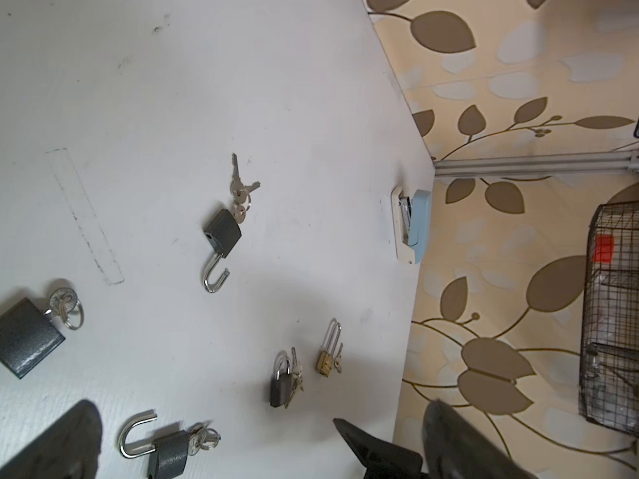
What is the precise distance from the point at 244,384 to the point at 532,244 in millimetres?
783

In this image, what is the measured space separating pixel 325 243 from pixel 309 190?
0.080m

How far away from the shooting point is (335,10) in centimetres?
43.3

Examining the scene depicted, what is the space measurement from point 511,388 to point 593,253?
309 mm

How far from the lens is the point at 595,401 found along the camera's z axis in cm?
62.9

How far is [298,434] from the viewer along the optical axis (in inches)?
16.99

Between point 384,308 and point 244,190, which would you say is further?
point 384,308

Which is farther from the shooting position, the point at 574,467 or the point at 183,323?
the point at 574,467

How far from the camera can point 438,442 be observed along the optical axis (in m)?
0.094

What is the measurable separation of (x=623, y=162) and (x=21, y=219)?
102.8 cm

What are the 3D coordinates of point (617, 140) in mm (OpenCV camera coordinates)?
(591, -189, 773)

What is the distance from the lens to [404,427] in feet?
2.800

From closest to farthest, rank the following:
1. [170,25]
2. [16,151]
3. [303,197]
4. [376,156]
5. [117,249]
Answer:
1. [16,151]
2. [117,249]
3. [170,25]
4. [303,197]
5. [376,156]

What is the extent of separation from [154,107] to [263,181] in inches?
5.23

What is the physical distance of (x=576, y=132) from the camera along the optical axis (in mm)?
770

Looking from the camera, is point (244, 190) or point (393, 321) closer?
point (244, 190)

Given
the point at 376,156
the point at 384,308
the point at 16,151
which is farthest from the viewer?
the point at 384,308

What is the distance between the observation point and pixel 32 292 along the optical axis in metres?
0.163

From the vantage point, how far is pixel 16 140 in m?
0.152

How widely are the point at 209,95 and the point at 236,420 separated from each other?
296 millimetres

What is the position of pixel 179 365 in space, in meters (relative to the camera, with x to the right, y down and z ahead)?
(-0.119, 0.099, 0.258)

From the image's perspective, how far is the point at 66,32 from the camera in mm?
168

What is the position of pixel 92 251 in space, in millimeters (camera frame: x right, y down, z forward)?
(-149, 8, 191)
